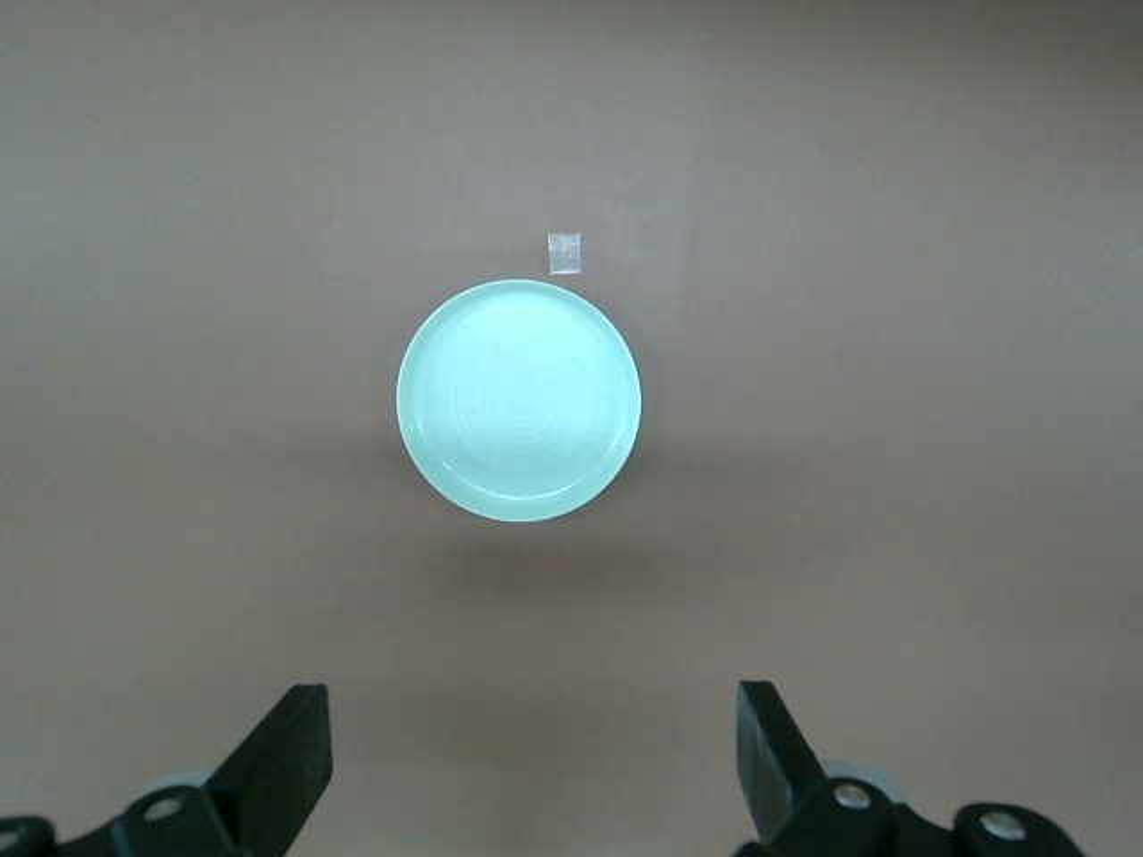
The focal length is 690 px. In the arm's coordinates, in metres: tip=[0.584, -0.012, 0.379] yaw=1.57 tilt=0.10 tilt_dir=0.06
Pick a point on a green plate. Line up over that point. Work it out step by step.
Green plate: at (518, 382)
Spot straight below the gripper: (561, 423)
Gap right in the picture ≈ -0.032 m
Gap up in the picture ≈ 0.032 m
Picture right, in the arm's axes = (cos(yaw), sin(yaw)) = (cos(1.57), sin(1.57)) = (0.001, 1.000)
Picture up, in the arm's axes = (-sin(yaw), cos(yaw)) = (-1.000, 0.001)
Move = gap right × picture right + gap up × picture up = -0.032 × (0.001, 1.000) + 0.032 × (-1.000, 0.001) = (-0.032, -0.032) m
Target = tip + move = (0.584, -0.012) + (-0.032, -0.032) = (0.552, -0.044) m
Distance to move = √((-0.032)² + (-0.032)²) = 0.045 m
Lined up to begin with (within 0.02 m)? 0.045 ≥ 0.02, so no
